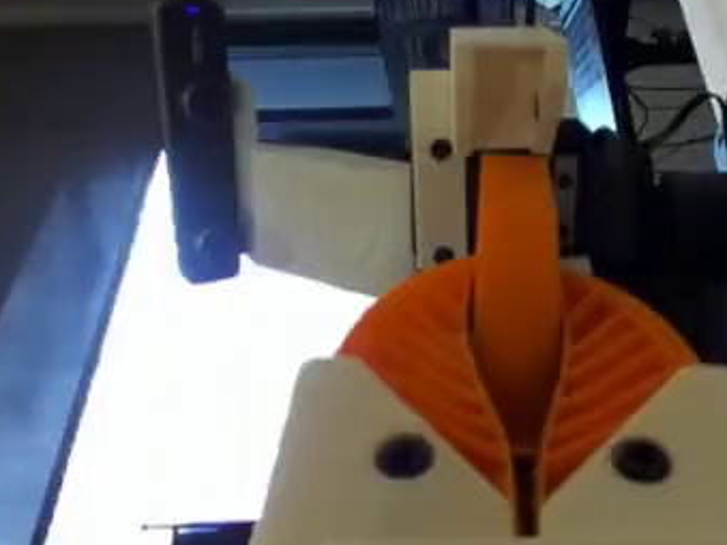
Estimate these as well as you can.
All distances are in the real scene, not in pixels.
The spot at pixel [391, 196] and the spot at pixel [277, 239] are 0.070 m apart.
The distance separating the spot at pixel [93, 43] and the spot at pixel [164, 52] is roughly 4.489 m.
Depth comparison of the spot at pixel [164, 52] and the spot at pixel [129, 329]: the farther is the spot at pixel [129, 329].
For the spot at pixel [562, 419] versus the spot at pixel [391, 196], the deeper object is the spot at pixel [391, 196].
Of the spot at pixel [93, 43] and the spot at pixel [254, 404], the camera is closer to the spot at pixel [254, 404].
